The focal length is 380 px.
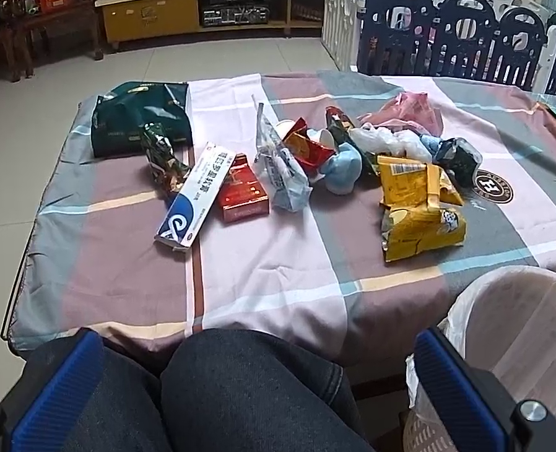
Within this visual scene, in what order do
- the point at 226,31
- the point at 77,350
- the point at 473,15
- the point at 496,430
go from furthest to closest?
1. the point at 226,31
2. the point at 473,15
3. the point at 77,350
4. the point at 496,430

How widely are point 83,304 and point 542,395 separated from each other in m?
0.61

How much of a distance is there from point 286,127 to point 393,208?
21.4cm

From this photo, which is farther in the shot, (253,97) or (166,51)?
(166,51)

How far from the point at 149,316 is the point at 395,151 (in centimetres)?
37.2

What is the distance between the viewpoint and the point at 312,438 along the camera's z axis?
0.734 ft

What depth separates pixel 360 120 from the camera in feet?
1.96

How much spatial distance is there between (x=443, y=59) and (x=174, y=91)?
1.64 meters

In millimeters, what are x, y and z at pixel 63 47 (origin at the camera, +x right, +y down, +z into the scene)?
(-1579, -1337, 2281)

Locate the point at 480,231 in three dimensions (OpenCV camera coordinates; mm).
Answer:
(269, 8, 454)

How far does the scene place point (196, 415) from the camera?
0.24 meters

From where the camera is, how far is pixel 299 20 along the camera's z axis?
229.5 cm

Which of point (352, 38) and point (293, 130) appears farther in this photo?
point (352, 38)

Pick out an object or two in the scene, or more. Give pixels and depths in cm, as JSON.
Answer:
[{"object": "blue-and-white box", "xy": [195, 204], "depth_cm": 42.1}]

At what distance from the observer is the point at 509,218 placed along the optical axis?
0.48 meters

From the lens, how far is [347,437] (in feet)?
0.78

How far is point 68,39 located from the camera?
89.57 inches

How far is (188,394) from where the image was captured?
0.829 ft
